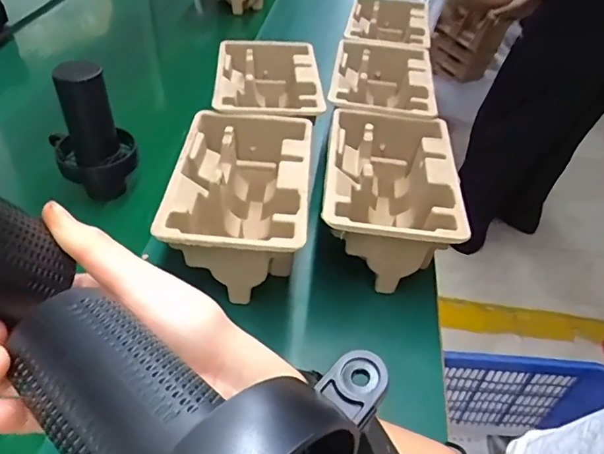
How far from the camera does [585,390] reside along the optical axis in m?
1.005

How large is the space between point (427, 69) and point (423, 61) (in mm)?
32

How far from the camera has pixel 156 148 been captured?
1743mm

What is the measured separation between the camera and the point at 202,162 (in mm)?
569

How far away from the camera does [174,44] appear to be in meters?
1.689

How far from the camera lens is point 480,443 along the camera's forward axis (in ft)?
3.666

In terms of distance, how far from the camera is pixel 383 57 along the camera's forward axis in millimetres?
761

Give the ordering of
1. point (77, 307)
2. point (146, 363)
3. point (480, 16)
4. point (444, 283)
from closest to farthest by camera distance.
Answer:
point (146, 363)
point (77, 307)
point (480, 16)
point (444, 283)

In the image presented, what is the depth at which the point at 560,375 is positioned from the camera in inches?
38.50

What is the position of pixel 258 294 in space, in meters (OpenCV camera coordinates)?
(-0.047, 0.074, 0.534)

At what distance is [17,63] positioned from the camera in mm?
1025

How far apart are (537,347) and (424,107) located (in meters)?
0.993

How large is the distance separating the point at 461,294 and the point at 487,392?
79.4cm

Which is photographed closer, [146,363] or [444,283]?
[146,363]

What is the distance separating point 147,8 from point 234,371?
1602 mm

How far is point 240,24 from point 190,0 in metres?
0.922

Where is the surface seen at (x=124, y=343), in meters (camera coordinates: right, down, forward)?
(-0.069, 0.045, 0.191)

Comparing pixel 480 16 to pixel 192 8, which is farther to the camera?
pixel 192 8

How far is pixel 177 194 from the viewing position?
0.488 metres

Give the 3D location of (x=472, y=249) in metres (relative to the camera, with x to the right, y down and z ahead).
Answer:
(0.587, 0.078, 1.685)

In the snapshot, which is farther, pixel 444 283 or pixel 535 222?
pixel 444 283

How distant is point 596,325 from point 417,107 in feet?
3.344

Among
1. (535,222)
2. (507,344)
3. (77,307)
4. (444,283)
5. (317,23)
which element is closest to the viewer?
(77,307)
